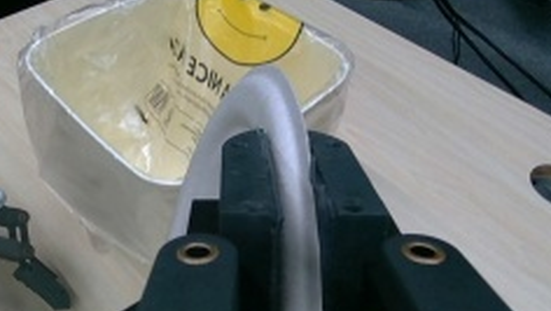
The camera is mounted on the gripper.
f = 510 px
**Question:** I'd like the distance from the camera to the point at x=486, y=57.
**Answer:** Approximately 167.6 cm.

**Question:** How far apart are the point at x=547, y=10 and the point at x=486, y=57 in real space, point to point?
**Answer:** That's roughly 43.8 cm.

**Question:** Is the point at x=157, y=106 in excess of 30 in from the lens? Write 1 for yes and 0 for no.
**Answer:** 0

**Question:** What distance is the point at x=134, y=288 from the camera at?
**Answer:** It's roughly 35.6 cm from the lens.

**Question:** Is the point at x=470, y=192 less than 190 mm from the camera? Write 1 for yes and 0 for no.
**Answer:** 0

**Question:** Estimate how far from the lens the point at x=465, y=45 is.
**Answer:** Roughly 170.9 cm from the viewpoint.

